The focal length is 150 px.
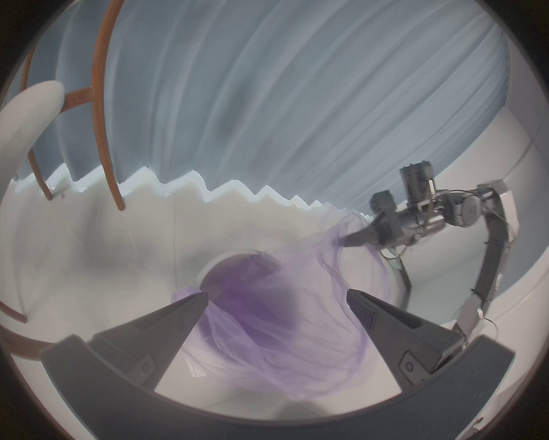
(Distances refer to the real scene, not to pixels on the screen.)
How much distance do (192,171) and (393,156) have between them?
42.71 inches

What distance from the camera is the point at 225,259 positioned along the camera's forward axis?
0.272 metres

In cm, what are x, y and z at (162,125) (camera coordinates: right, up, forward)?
(-30.5, 25.8, 29.6)

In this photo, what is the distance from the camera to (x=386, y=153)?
670 mm

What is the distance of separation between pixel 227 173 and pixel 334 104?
47.7 centimetres

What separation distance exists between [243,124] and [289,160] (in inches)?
12.06

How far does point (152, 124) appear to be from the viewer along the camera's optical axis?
0.291 metres

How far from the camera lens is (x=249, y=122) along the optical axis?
40.6 centimetres

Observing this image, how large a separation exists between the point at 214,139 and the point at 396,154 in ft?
3.189

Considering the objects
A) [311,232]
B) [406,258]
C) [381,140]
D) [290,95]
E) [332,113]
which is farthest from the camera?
[406,258]

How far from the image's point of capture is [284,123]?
46.4 centimetres

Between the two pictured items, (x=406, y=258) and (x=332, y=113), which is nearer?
(x=332, y=113)

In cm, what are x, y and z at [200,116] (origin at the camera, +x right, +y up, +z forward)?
(-22.4, 31.7, 36.1)

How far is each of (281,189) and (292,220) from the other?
0.183 metres

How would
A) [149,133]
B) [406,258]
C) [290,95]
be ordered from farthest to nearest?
1. [406,258]
2. [290,95]
3. [149,133]

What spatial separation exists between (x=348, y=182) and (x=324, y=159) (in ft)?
1.064

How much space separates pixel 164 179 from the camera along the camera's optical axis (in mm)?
444

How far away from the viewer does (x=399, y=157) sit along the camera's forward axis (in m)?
0.705

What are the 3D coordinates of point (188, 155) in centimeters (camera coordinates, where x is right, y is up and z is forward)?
(-31.5, 23.8, 46.9)

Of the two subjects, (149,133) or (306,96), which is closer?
(149,133)

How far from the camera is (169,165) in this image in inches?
16.27

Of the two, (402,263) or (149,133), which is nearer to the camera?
(149,133)

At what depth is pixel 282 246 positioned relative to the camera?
2.285 ft
